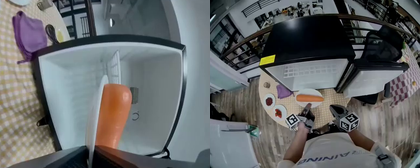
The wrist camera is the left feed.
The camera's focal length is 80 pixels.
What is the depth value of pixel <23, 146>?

9.7 cm

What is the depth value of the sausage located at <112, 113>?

10.3 cm

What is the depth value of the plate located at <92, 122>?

8.3 cm

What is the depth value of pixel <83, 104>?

40.1 cm

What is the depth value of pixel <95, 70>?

38.6 cm

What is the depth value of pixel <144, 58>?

29.4 cm

